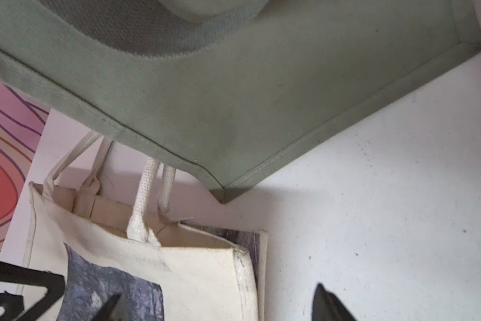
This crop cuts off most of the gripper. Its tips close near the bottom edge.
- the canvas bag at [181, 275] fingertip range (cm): 20.0
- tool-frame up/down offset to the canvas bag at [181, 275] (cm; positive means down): 14.3
